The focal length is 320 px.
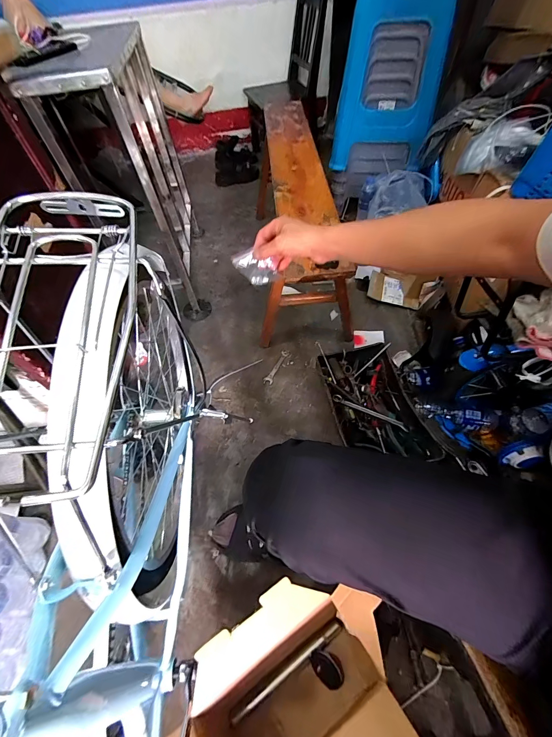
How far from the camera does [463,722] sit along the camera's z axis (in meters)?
0.56

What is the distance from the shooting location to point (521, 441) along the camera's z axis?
0.74m

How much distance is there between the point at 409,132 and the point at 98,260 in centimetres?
135.7

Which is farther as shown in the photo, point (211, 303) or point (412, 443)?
point (211, 303)

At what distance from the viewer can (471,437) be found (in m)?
0.86

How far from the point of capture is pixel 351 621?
1.601ft

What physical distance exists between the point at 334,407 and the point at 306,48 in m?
1.81

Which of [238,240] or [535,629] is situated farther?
[238,240]

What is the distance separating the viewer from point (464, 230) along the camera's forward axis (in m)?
0.36

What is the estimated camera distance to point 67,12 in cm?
144.2

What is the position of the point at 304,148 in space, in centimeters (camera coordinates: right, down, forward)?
(9.6, -73.6, 105.4)

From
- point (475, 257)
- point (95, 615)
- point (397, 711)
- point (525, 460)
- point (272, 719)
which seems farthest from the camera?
point (525, 460)

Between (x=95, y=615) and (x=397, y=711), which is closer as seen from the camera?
(x=95, y=615)

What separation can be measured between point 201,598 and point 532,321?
90.3cm

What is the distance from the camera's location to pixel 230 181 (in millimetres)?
1765

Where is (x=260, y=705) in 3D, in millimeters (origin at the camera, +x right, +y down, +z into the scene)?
(-28, 624, 584)

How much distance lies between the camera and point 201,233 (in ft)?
4.82

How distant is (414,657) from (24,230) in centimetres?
92.8

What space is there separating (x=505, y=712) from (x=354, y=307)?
1011mm

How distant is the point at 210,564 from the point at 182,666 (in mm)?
217

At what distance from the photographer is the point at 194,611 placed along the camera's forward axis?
68.2 cm

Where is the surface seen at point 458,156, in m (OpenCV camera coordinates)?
(0.647, -0.752, 1.118)

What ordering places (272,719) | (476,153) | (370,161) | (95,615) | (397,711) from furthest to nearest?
(370,161), (476,153), (272,719), (397,711), (95,615)
